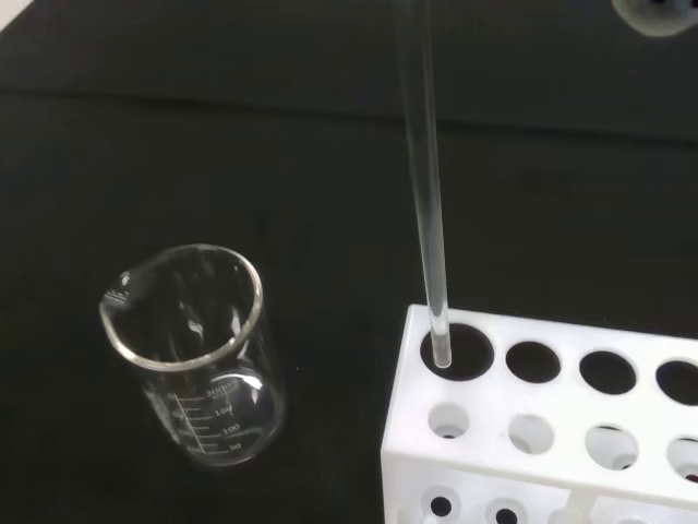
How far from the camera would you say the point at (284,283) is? 16.5 inches
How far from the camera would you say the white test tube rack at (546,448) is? 9.8 inches
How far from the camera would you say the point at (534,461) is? 9.5 inches
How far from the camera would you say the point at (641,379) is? 10.3 inches
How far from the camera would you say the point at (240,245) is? 17.5 inches
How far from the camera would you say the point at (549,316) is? 15.4 inches
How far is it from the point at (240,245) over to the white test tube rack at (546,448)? 10.1 inches
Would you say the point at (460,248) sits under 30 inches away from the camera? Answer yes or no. yes
